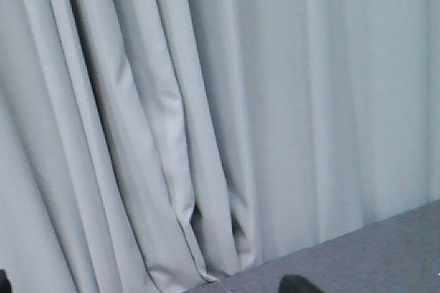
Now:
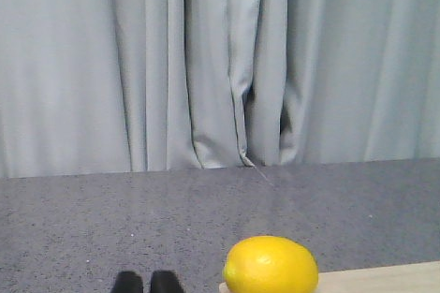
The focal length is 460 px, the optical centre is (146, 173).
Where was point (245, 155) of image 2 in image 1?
[206, 273]
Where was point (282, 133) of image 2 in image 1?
[236, 240]
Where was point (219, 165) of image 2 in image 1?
[181, 289]
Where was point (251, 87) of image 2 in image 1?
[195, 207]
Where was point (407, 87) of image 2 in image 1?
[343, 165]
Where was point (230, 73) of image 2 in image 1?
[172, 202]
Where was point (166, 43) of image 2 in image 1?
[98, 191]
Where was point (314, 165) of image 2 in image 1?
[275, 262]
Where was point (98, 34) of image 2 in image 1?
[21, 200]
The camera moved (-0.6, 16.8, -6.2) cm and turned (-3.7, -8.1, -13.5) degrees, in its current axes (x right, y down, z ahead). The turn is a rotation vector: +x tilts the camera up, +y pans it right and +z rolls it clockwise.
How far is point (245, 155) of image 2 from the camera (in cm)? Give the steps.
Match in image 1: (206, 273)
Lens distortion: small
With the camera's turn undone = (206, 273) rotated by (3.7, 8.1, 13.5) degrees = (250, 264)
Parallax in y = 264 − 155 = 109 px
Pixels from centre = 264 − 173 = 91 px
Depth = (focal length × move down − pixels from centre × move ahead) ÷ parallax = (460 × 16.8 − 91 × (-6.2)) ÷ 109 = (7728 − (-564.2)) ÷ 109 = 8292.2 ÷ 109 = 76.1 cm
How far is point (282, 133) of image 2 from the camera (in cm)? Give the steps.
Match in image 1: (236, 240)
Lens distortion: small
With the camera's turn undone = (236, 240) rotated by (3.7, 8.1, 13.5) degrees = (289, 239)
Parallax in y = 239 − 133 = 106 px
Pixels from centre = 239 − 173 = 66 px
Depth = (focal length × move down − pixels from centre × move ahead) ÷ parallax = (460 × 16.8 − 66 × (-6.2)) ÷ 106 = (7728 − (-409.2)) ÷ 106 = 8137.2 ÷ 106 = 76.8 cm
